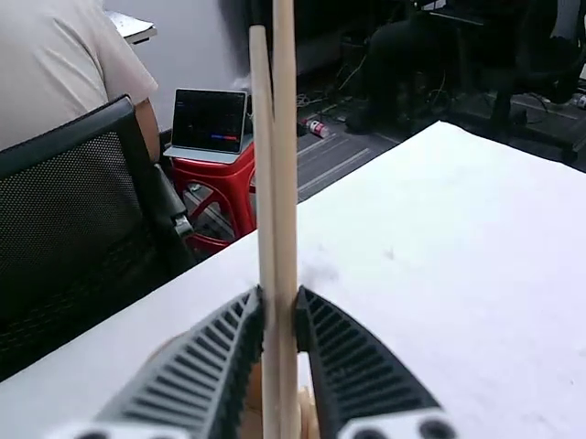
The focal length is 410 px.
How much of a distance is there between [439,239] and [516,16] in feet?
4.107

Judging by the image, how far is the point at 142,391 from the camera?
85mm

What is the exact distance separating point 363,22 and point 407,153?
6.824ft

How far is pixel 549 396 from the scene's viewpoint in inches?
13.95

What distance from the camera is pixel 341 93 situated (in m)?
2.520

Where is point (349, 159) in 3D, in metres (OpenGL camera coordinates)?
(0.272, 0.299, -2.035)

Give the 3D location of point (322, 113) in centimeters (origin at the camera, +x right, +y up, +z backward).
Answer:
(16.7, 61.9, -240.5)

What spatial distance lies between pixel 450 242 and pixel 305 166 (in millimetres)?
1572

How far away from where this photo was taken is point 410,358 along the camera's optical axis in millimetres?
392

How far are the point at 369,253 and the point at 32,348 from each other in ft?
1.705

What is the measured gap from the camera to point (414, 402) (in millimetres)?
84

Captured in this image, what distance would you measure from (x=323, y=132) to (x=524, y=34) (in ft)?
3.532

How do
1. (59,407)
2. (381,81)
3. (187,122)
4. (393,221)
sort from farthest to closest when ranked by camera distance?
(381,81) → (187,122) → (393,221) → (59,407)

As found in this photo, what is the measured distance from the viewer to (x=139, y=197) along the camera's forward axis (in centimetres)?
62.9

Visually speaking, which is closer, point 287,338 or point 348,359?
point 348,359

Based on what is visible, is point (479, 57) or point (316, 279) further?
point (479, 57)

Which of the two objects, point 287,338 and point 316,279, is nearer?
point 287,338

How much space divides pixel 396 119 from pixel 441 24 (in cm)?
66.3

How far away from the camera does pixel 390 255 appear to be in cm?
49.3

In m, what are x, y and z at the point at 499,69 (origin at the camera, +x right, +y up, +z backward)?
(0.758, 0.555, -1.531)

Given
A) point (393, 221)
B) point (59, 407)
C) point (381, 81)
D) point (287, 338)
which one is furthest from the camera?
point (381, 81)

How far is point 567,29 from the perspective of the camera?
1494 millimetres

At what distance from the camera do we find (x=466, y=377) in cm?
37.3
